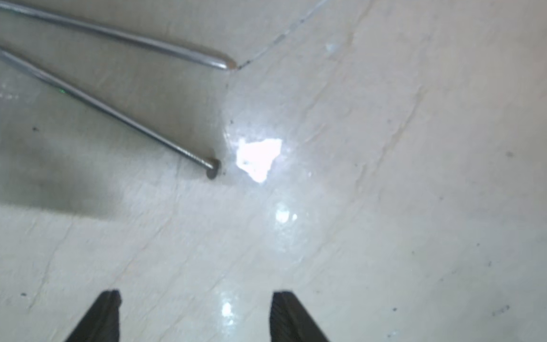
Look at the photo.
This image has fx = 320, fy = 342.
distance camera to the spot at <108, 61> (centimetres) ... 7.7
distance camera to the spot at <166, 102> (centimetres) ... 9.0
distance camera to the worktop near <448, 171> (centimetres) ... 15.6
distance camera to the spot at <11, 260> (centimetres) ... 9.9
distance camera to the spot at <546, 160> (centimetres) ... 17.6
